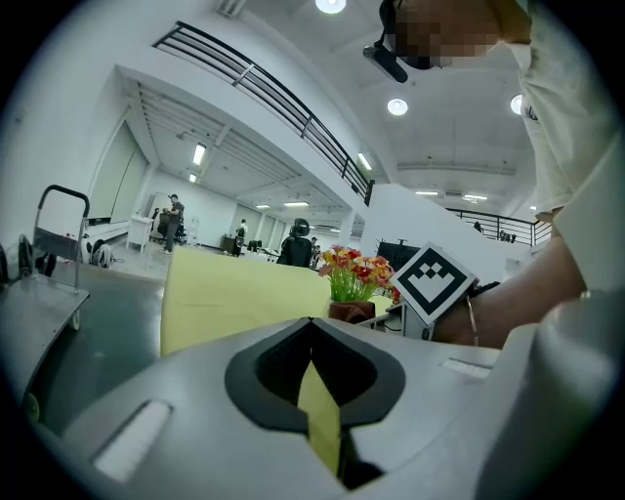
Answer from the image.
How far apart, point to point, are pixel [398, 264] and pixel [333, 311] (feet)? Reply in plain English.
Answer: The 3D distance between pixel [398, 264] and pixel [333, 311] comes to 12.5 ft.
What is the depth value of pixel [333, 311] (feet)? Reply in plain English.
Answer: The photo places pixel [333, 311] at a depth of 0.8 ft.
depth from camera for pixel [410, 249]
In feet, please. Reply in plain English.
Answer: Pixel [410, 249] lies at roughly 10.8 ft from the camera.
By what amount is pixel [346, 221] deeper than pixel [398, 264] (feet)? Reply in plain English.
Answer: Subtracting the depth of pixel [398, 264] from that of pixel [346, 221] gives 2.2 ft.
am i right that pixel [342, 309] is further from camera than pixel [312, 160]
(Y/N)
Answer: N
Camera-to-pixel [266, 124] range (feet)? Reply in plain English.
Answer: Pixel [266, 124] appears at a camera distance of 5.9 ft.
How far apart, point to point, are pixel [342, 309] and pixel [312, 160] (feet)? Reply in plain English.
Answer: The actual distance between pixel [342, 309] and pixel [312, 160] is close to 9.7 ft.
